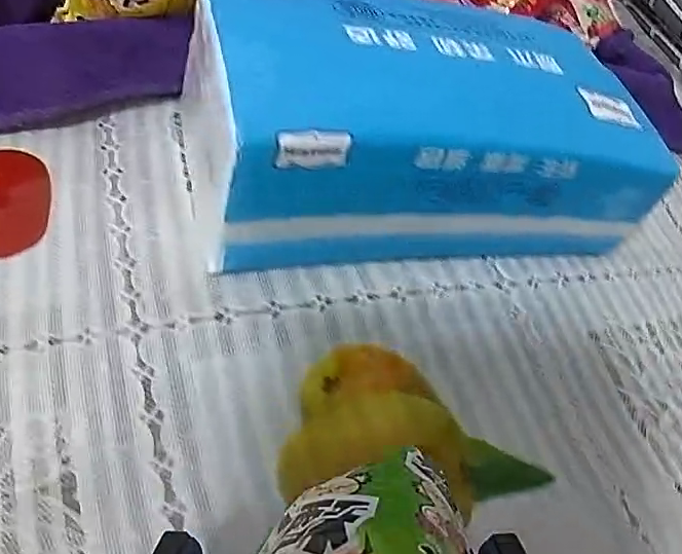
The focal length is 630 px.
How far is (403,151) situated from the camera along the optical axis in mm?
163

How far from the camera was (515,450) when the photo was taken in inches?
6.73

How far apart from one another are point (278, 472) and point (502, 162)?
0.10 meters

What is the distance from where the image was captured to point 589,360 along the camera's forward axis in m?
0.20

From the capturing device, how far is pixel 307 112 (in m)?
0.15

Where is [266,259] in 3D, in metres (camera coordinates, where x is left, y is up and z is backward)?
(0.022, 0.005, -0.186)

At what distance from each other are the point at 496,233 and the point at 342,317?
0.06 metres

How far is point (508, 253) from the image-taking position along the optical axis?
219mm

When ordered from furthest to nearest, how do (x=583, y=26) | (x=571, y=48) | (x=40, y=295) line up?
(x=583, y=26), (x=571, y=48), (x=40, y=295)

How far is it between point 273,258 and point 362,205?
0.03 metres

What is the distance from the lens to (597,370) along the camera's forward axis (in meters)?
0.20

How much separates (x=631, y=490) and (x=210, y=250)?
14.6cm

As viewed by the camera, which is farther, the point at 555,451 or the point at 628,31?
the point at 628,31

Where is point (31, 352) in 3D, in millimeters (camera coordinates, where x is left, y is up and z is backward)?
(83, -18, -155)

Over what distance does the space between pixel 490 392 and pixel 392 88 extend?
9.2 centimetres

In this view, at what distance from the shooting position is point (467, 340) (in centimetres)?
19.3

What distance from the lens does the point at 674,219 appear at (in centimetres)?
27.7

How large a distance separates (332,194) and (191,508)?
0.289ft

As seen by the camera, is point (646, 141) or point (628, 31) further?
point (628, 31)

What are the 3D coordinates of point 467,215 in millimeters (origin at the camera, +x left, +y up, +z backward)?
(-39, 20, -192)

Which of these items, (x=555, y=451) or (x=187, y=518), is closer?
(x=187, y=518)

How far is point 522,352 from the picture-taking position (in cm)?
19.6

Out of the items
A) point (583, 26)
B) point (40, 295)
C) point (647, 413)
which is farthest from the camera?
point (583, 26)
